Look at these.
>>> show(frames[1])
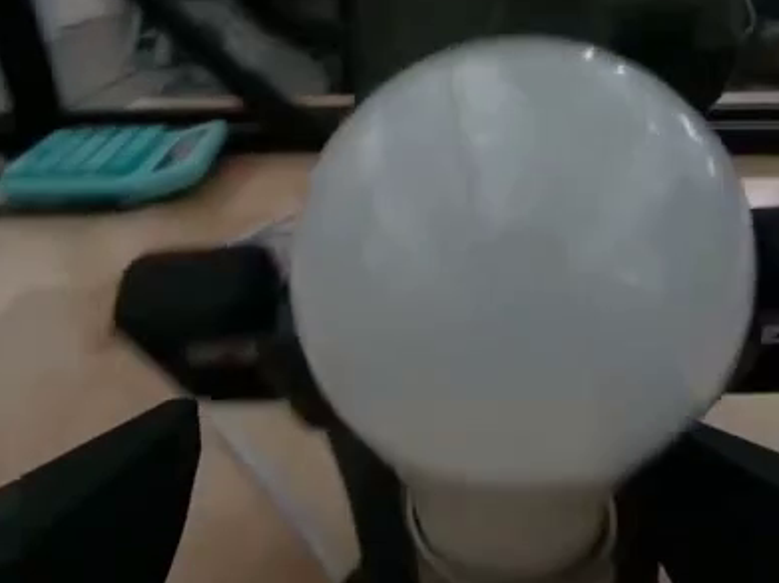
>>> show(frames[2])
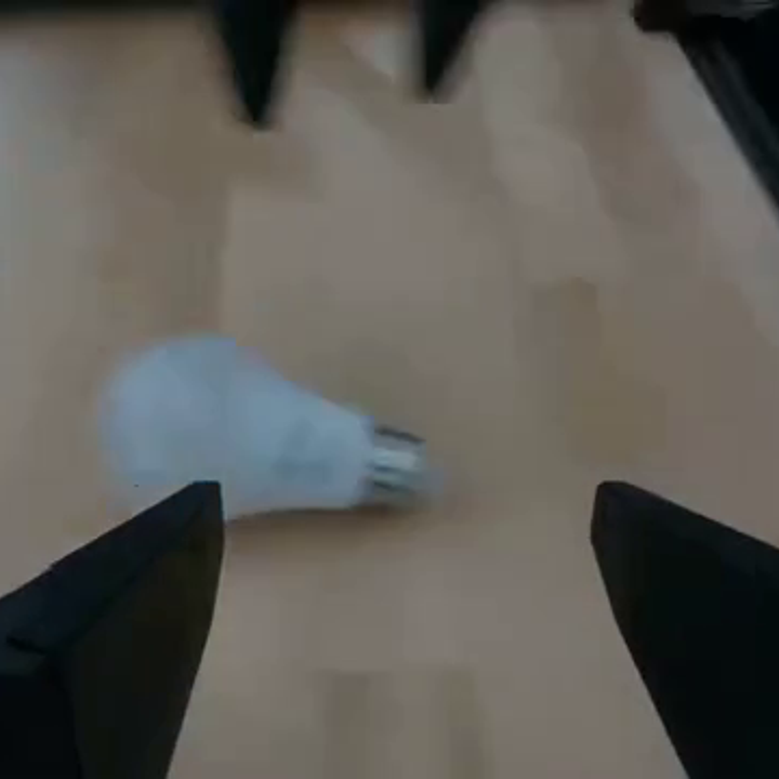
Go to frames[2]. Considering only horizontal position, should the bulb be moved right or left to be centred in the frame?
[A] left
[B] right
[B]
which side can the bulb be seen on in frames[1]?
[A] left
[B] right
[B]
